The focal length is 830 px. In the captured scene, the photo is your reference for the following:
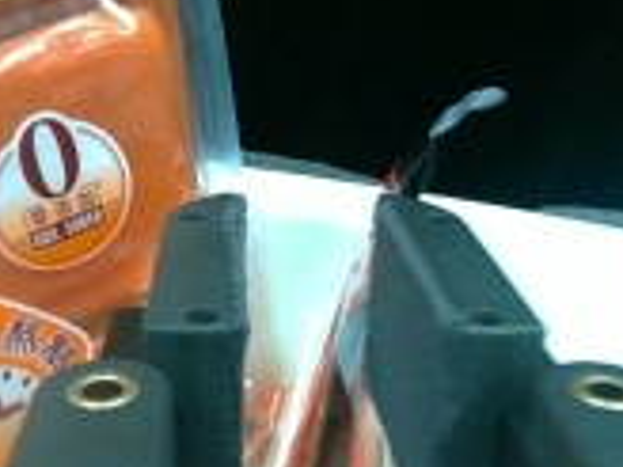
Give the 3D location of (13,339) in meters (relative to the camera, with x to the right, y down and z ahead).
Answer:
(-0.070, 0.025, 0.187)

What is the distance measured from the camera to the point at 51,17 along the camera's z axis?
0.172 meters

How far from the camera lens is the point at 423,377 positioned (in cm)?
9.2

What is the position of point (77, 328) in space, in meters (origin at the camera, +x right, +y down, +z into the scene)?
(-0.057, 0.023, 0.198)

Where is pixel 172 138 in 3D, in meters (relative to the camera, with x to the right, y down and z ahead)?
(-0.034, -0.023, 0.199)

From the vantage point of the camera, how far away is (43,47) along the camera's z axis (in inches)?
6.76

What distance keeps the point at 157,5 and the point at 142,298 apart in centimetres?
7.0

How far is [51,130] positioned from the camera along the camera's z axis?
0.582ft

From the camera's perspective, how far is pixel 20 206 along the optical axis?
179 mm

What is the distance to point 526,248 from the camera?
37.9cm

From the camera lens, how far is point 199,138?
0.216m

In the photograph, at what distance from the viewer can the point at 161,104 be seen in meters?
0.193

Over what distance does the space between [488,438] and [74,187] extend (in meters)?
0.127

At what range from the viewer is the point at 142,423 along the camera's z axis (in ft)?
0.233
